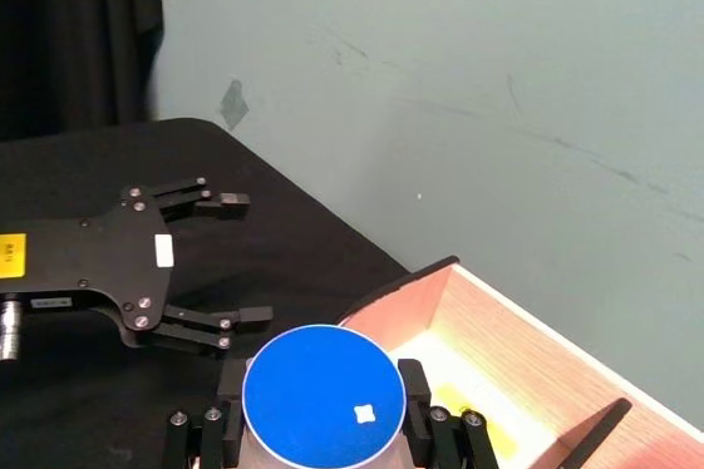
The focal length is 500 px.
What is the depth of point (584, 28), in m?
0.33
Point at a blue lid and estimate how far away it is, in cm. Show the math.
Location: (323, 390)
Edges: (244, 398), (404, 398)
Apparent span = 404 − 244 = 160 px
Real span ≈ 4.6 cm
Distance from the camera = focal length × real span / apparent span = 500 × 4.6 / 160 = 14.4 cm
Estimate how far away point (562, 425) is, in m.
0.25
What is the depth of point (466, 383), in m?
0.28
